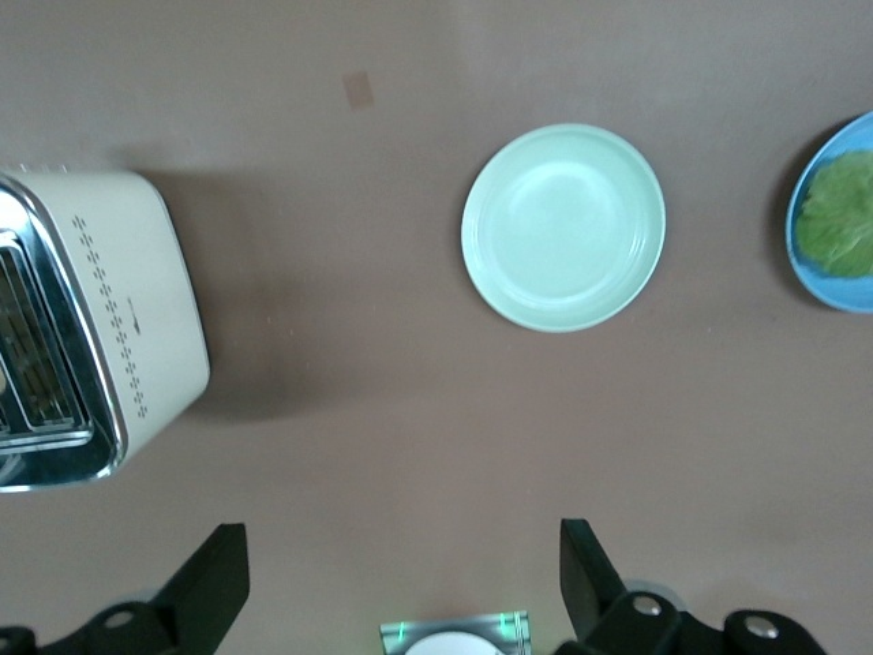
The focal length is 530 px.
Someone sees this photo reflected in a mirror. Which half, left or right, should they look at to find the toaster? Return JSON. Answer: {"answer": "right"}
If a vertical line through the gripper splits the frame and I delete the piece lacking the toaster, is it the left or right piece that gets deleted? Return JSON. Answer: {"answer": "right"}
